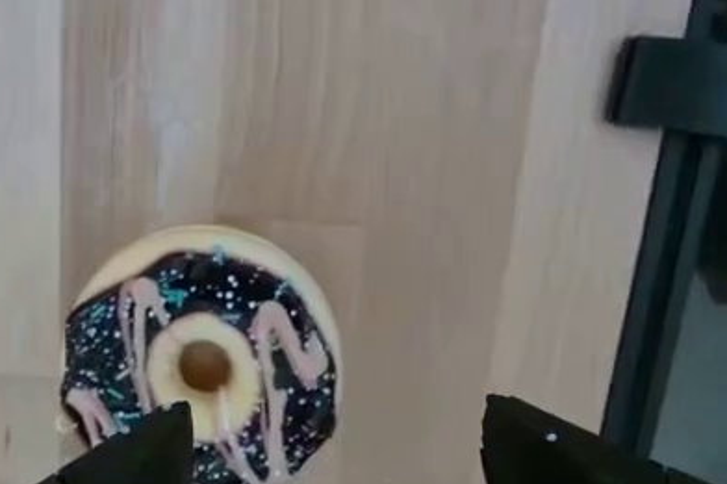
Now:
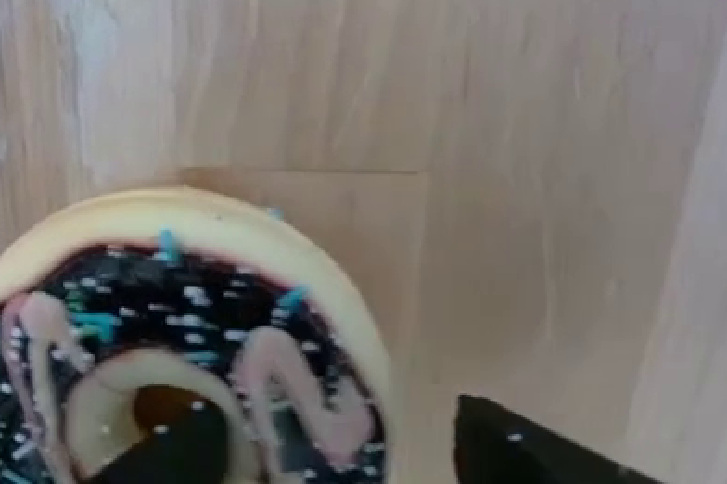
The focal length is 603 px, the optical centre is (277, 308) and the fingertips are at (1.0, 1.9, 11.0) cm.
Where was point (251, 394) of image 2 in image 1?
[259, 340]
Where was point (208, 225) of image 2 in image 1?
[240, 243]
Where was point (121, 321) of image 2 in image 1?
[189, 295]
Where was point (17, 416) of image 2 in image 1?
[121, 352]
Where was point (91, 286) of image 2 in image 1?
[175, 274]
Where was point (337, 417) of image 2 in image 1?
[307, 356]
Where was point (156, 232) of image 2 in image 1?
[212, 245]
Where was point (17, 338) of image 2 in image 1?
[128, 303]
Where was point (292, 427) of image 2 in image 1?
[282, 361]
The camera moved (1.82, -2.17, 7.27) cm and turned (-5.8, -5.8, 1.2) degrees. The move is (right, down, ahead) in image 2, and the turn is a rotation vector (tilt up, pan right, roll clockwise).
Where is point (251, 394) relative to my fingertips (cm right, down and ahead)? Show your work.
In image 1: (259, 340)
Lens distortion: small
With the camera's turn undone = (259, 340) rotated by (5.8, 5.8, -1.2) degrees = (320, 279)
Parallax in y = 279 - 394 = -115 px
Pixels from centre = 279 - 308 = -29 px
Depth = (focal length × move down - pixels from centre × move ahead) / parallax = (603 × (-2.17) - (-29) × 7.27) / (-115) = (-1308.51 - (-210.83)) / (-115) = -1097.68 / (-115) = 9.5 cm
Right of the camera = (x - centre x) × depth / focal length = (251 - 277) × 9.5 / 603 = -0.4 cm
Down from the camera = (y - centre y) × depth / focal length = (394 - 308) × 9.5 / 603 = 1.4 cm
Offset = (right, down, depth) - fingertips = (-0.4, 1.4, 9.5) - (1.0, 1.9, 11.0) = (-1.4, -0.5, -1.5) cm
Between the fingers? yes
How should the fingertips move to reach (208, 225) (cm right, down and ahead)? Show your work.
In image 1: (240, 243)
Lens distortion: small
With the camera's turn undone = (240, 243) rotated by (5.8, 5.8, -1.2) degrees = (299, 181)
Parallax in x = 299 - 208 = 91 px
Pixels from centre = 299 - 277 = 22 px
Depth = (focal length × move right - pixels from centre × move ahead) / parallax = (603 × 1.82 - 22 × 7.27) / 91 = (1097.46 - 159.94) / 91 = 937.52 / 91 = 10.3 cm
Right of the camera = (x - centre x) × depth / focal length = (208 - 277) × 10.3 / 603 = -1.2 cm
Down from the camera = (y - centre y) × depth / focal length = (225 - 308) × 10.3 / 603 = -1.4 cm
Offset = (right, down, depth) - fingertips = (-1.2, -1.4, 10.3) - (1.0, 1.9, 11.0) = (-2.2, -3.3, -0.7) cm
Between the fingers? no
